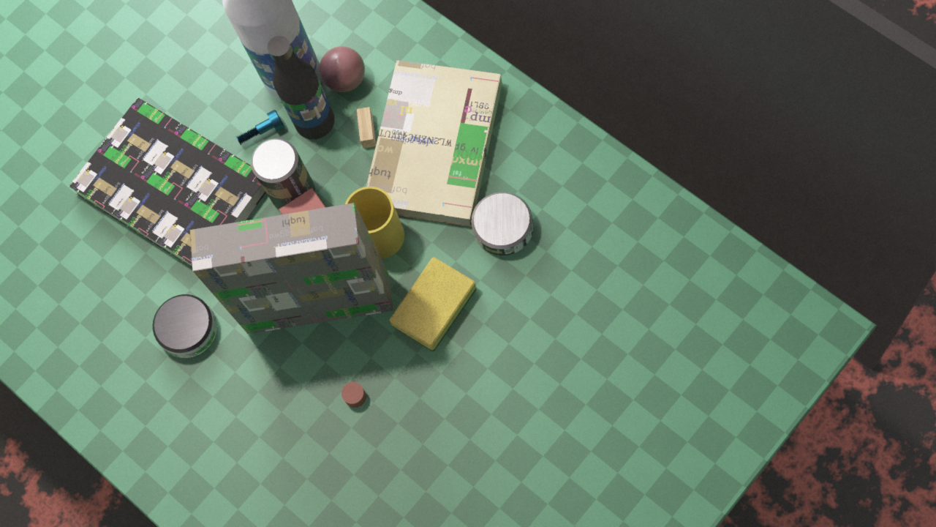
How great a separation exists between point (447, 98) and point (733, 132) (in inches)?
17.40

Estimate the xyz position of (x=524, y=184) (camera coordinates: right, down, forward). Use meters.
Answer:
(0.081, -0.112, 2.009)

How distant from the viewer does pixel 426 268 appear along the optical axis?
195.2 centimetres

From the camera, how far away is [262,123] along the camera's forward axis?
206.0 centimetres

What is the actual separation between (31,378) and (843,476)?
1377mm

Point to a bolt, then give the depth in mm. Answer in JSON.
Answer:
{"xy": [262, 127], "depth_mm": 2058}

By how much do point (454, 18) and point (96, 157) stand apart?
0.798 meters

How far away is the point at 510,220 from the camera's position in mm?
1955

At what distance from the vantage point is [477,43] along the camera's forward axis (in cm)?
209.2

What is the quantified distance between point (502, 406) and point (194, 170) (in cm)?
56.4

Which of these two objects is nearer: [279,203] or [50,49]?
[279,203]

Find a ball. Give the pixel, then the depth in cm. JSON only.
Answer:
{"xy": [341, 69], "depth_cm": 203.1}

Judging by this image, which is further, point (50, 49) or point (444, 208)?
point (50, 49)

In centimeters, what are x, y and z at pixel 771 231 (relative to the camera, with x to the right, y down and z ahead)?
(50.2, -5.3, 233.9)

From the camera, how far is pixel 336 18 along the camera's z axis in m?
2.131

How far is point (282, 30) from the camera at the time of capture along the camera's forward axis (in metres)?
1.909

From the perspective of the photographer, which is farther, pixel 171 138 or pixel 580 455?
pixel 171 138

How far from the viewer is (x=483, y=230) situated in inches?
76.95

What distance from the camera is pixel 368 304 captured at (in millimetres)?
1925
